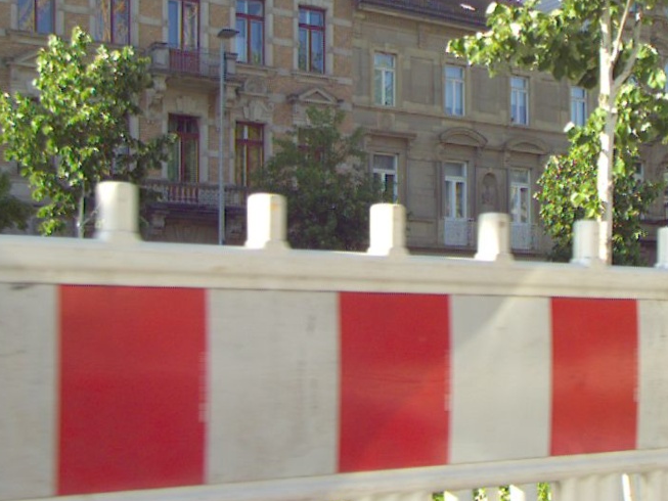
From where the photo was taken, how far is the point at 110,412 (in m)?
12.7

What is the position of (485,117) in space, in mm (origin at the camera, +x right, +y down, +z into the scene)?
(5524, -4646, 37237)

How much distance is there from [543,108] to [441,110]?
16.4ft

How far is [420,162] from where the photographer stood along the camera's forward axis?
3568 cm

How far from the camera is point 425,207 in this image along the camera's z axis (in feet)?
117

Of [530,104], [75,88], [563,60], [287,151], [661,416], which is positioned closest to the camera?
[661,416]

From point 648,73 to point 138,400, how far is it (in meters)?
9.00

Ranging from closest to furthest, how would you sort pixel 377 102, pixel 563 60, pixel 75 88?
pixel 563 60, pixel 75 88, pixel 377 102

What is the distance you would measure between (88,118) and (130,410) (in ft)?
14.0

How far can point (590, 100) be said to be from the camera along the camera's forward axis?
19.4 ft

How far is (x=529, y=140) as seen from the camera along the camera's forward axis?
3793 centimetres

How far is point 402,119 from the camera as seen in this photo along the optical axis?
3534cm

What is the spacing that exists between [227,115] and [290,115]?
7.37 ft

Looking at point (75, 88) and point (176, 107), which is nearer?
point (75, 88)

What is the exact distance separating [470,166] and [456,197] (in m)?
1.20

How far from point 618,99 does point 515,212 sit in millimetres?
32143

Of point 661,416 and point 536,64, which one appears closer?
point 661,416

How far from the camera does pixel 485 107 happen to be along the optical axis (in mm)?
37394

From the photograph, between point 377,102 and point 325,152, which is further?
point 377,102

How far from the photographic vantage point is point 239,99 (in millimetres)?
32182

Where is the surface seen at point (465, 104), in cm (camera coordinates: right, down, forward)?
(477, -504, 3687)

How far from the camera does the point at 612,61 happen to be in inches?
260

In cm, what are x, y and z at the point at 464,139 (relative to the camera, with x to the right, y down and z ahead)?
(470, -380, 3661)
